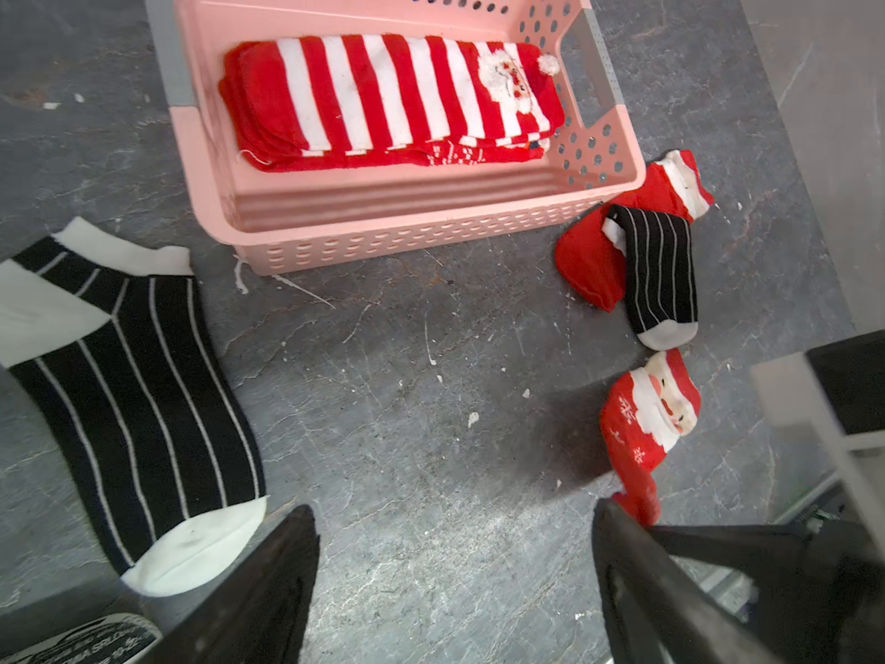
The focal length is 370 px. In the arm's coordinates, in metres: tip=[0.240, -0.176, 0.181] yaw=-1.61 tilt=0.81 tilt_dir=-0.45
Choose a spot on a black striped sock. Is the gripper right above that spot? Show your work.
Black striped sock: at (125, 390)
Spot straight below the gripper: (358, 463)
Gap right in the image ≈ -0.129 m
Gap up in the image ≈ 0.041 m
Image right, in the arm's axes = (cos(yaw), sin(yaw)) = (cos(-1.61), sin(-1.61)) = (-0.039, -0.999)
Image up, in the arm's axes = (-sin(yaw), cos(yaw)) = (0.999, -0.039)
Move = gap right * image right + gap up * image up = -0.129 * (-0.039, -0.999) + 0.041 * (0.999, -0.039) = (0.046, 0.127) m
Target = tip + move = (0.240, -0.176) + (0.046, 0.127) = (0.286, -0.049) m
Length of the move = sqrt(0.046^2 + 0.127^2) = 0.135 m
Lined up (within 0.02 m)? 0.135 >= 0.02, so no
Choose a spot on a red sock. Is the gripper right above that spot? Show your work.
Red sock: at (587, 265)
Spot straight below the gripper: (358, 463)
Gap right in the image ≈ 0.196 m
Gap up in the image ≈ 0.154 m
Image right, in the arm's axes = (cos(yaw), sin(yaw)) = (cos(-1.61), sin(-1.61)) = (-0.039, -0.999)
Image up, in the arm's axes = (-sin(yaw), cos(yaw)) = (0.999, -0.039)
Move = gap right * image right + gap up * image up = 0.196 * (-0.039, -0.999) + 0.154 * (0.999, -0.039) = (0.146, -0.202) m
Target = tip + move = (0.240, -0.176) + (0.146, -0.202) = (0.386, -0.378) m
Length of the move = sqrt(0.146^2 + (-0.202)^2) = 0.249 m
Lined up (within 0.02 m)? 0.249 >= 0.02, so no
